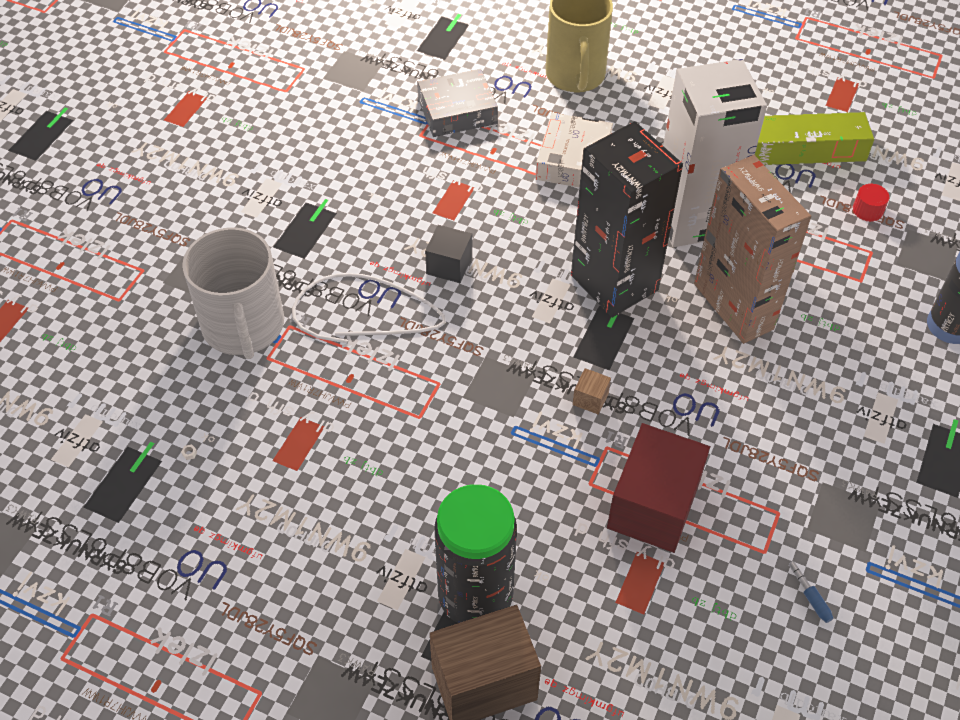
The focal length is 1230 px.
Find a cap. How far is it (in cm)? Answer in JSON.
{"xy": [870, 202], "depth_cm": 139.1}
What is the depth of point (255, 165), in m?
1.458
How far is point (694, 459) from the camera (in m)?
1.149
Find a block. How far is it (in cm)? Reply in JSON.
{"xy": [591, 391], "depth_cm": 123.7}
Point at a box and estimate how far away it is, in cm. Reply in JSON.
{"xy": [657, 487], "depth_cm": 113.1}
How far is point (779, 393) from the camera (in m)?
1.271
